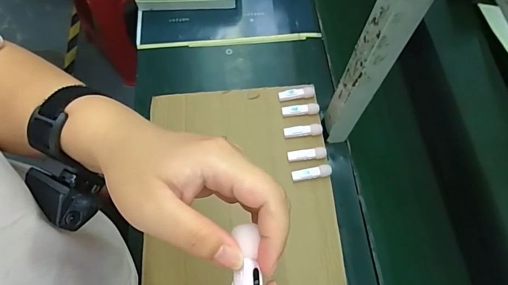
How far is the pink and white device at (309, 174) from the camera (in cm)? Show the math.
Edges: (291, 176), (331, 169)
Physical span ≈ 6.6 cm
Span in the image = √((331 - 291)² + (176 - 169)²) = 41 px
Focal length ≈ 350 px
Depth = focal length × physical span / span in the image = 350 × 6.6 / 41 = 56.3 cm
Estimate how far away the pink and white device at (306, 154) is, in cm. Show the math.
Edges: (287, 157), (326, 152)
Physical span ≈ 6.6 cm
Span in the image = √((326 - 287)² + (157 - 152)²) = 39 px
Depth = focal length × physical span / span in the image = 350 × 6.6 / 39 = 59.2 cm
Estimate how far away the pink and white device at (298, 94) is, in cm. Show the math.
Edges: (278, 95), (314, 91)
Physical span ≈ 6.5 cm
Span in the image = √((314 - 278)² + (95 - 91)²) = 36 px
Depth = focal length × physical span / span in the image = 350 × 6.5 / 36 = 63.2 cm
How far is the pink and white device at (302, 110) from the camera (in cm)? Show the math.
Edges: (281, 111), (319, 108)
Physical span ≈ 6.7 cm
Span in the image = √((319 - 281)² + (111 - 108)²) = 38 px
Depth = focal length × physical span / span in the image = 350 × 6.7 / 38 = 61.7 cm
